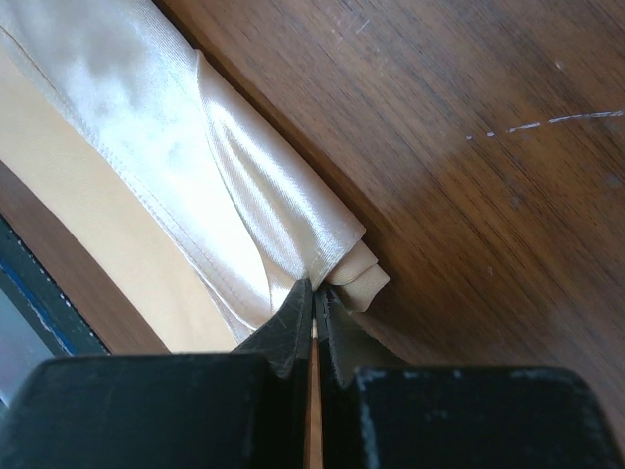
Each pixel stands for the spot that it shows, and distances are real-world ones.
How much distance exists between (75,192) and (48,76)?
0.206ft

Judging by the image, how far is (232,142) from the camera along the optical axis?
0.439ft

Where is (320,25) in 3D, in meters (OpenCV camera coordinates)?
(0.002, -0.060, 0.112)

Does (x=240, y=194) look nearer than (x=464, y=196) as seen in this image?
No

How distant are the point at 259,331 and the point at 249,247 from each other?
6.7 centimetres

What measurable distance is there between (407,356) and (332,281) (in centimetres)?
4.4

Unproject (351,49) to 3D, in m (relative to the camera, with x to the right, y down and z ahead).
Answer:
(0.011, -0.052, 0.111)

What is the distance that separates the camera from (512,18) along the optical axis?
88 millimetres

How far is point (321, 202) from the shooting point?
0.125 meters

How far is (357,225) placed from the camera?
4.99 inches

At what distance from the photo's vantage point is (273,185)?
13.1cm

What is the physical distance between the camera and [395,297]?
0.452ft

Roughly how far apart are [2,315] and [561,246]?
21.03 inches

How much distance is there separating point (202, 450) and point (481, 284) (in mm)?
107

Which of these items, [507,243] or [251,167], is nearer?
[507,243]

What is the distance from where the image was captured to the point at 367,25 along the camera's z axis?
0.105 m

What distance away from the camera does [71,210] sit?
0.755ft

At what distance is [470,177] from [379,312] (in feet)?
0.202

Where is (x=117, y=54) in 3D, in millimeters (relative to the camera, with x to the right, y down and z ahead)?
(-76, -70, 153)

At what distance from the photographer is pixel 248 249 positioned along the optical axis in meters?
0.158

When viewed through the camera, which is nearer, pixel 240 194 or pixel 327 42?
pixel 327 42

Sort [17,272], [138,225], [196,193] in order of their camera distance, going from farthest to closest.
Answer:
[17,272]
[138,225]
[196,193]

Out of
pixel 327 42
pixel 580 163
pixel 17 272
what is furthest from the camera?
pixel 17 272
